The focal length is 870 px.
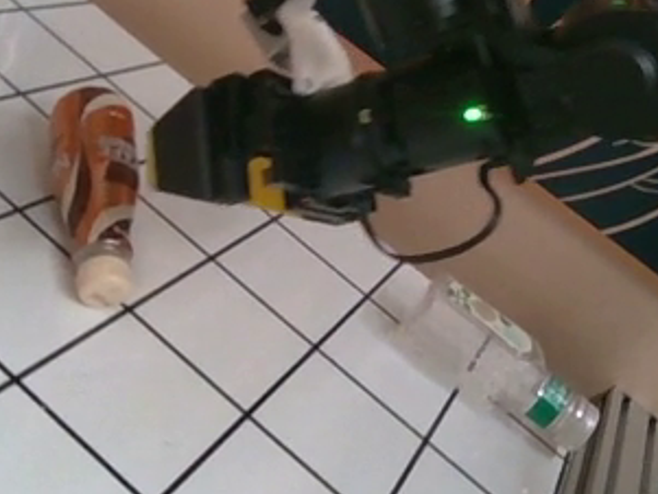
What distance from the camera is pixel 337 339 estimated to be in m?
0.643

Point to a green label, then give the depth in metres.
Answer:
[545, 405], 0.661 metres

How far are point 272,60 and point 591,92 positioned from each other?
188 millimetres

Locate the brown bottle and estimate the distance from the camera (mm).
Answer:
(95, 184), 549 mm

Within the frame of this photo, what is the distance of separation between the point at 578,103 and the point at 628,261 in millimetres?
448

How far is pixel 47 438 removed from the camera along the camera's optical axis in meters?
0.449

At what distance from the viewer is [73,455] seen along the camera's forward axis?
1.473 ft

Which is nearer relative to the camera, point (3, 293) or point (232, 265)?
point (3, 293)

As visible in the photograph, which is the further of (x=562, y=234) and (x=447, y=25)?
(x=562, y=234)

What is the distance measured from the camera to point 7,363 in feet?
1.538

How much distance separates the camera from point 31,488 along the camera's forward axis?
42.3 centimetres

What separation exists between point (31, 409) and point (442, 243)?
472 mm

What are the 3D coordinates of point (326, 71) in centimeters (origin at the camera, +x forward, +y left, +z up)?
(46.0, 0.1, 9.5)

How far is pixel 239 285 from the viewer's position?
628 mm

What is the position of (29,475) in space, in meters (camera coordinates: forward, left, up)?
(0.427, 0.145, -0.110)

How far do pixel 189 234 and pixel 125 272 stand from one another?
0.377 feet

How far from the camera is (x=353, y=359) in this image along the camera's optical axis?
2.081 feet

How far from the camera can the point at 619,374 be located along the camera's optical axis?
31.86 inches

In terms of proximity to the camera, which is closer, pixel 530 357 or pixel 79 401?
pixel 79 401
